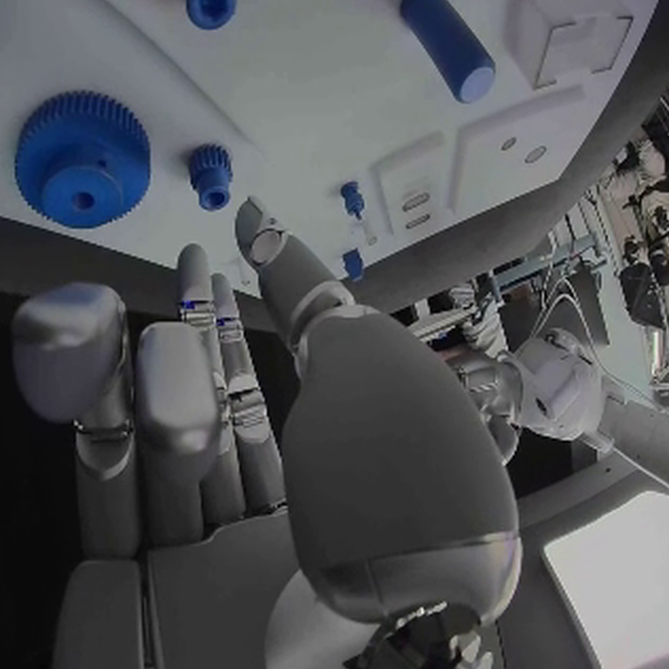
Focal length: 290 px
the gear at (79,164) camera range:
2.7 inches
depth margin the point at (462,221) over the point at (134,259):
6.2 inches
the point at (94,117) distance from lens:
2.6 inches
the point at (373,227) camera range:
10.3 inches
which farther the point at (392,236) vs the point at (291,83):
the point at (392,236)
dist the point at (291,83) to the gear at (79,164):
3.4 inches
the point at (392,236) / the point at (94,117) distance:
10.7 inches
